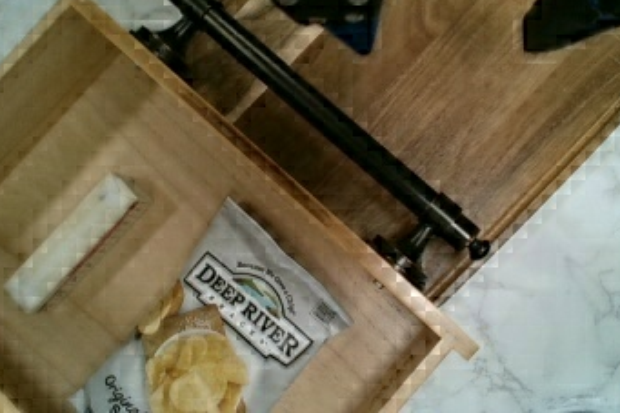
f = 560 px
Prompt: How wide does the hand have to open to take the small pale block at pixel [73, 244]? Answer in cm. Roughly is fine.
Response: 3 centimeters

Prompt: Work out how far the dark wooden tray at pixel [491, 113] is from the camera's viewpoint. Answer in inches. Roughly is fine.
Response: 18 inches

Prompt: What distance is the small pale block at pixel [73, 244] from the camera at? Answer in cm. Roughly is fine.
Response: 41 centimeters

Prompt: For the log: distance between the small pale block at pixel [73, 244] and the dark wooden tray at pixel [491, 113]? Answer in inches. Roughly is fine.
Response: 13 inches

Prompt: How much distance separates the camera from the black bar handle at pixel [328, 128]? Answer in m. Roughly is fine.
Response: 0.39 meters

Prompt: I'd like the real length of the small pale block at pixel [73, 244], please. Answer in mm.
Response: 114 millimeters

